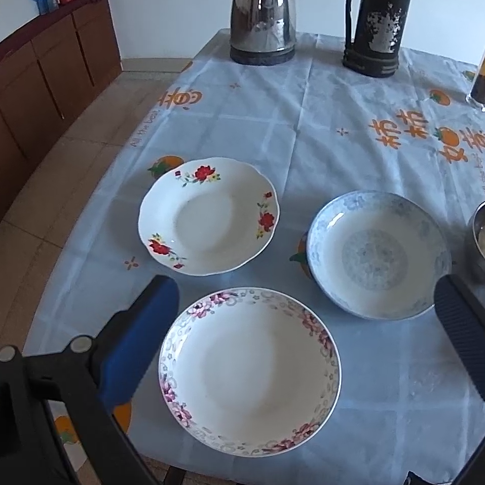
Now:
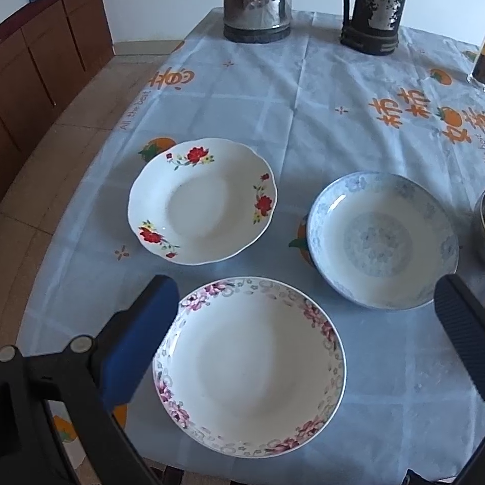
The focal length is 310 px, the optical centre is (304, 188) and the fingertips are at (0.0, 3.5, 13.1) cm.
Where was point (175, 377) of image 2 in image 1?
[179, 379]
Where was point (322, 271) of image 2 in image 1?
[321, 284]
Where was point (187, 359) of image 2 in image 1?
[191, 363]
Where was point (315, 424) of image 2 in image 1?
[311, 426]
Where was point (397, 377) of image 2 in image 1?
[391, 385]
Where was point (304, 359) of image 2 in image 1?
[302, 365]
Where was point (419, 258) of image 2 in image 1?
[414, 272]
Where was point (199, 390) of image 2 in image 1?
[203, 392]
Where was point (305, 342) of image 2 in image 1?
[303, 350]
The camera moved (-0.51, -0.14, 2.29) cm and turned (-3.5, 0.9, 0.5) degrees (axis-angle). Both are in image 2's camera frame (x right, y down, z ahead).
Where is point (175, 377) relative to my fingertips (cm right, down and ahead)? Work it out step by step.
Match in image 1: (179, 379)
Lens distortion: too large to triangulate
Depth: about 23.3 cm
Right of the camera: about -12.1 cm
Down from the camera: about 17.6 cm
Offset = (right, down, depth) - fingertips = (-12.1, 17.6, 23.3) - (0.0, 3.5, 13.1) = (-12.1, 14.1, 10.2) cm
Would the fingertips close on that exact spot? no
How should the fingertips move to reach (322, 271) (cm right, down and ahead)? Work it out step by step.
Match in image 1: (321, 284)
Lens distortion: small
With the camera's turn undone = (321, 284) rotated by (3.5, -0.9, -0.5) degrees = (317, 263)
Disparity in y = 263 - 271 = -8 px, too small to triangulate
Depth: about 29.5 cm
Right of the camera: about 1.7 cm
Down from the camera: about 8.1 cm
Offset = (right, down, depth) - fingertips = (1.7, 8.1, 29.5) - (0.0, 3.5, 13.1) = (1.7, 4.6, 16.4) cm
Would the fingertips close on that exact spot? no
